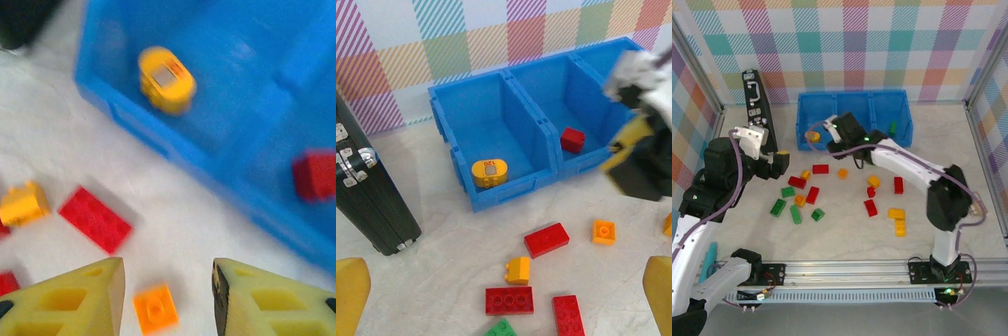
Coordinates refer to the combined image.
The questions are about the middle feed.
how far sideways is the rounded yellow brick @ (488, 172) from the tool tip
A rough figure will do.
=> 3 centimeters to the left
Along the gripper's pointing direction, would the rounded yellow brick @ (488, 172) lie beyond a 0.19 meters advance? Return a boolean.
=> true
